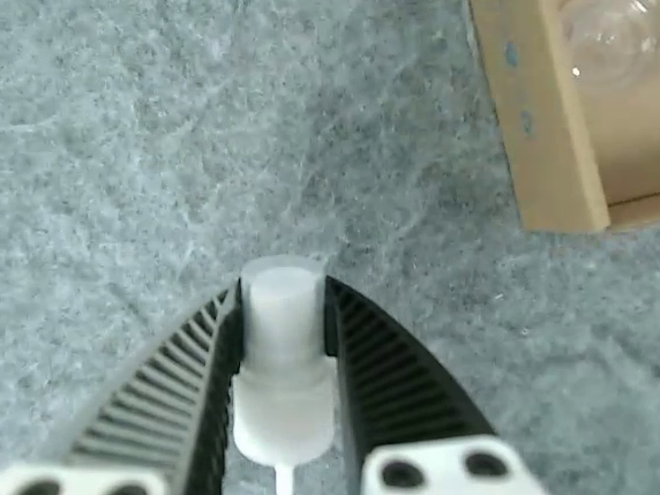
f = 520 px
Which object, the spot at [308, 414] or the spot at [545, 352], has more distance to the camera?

the spot at [545, 352]

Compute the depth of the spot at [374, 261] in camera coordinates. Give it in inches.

roughly 7.6 in

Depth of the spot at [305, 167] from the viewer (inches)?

roughly 7.6 in

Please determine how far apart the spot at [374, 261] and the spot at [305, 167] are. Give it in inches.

roughly 1.7 in

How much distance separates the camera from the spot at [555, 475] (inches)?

roughly 7.8 in

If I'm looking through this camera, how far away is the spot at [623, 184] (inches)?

roughly 7.7 in

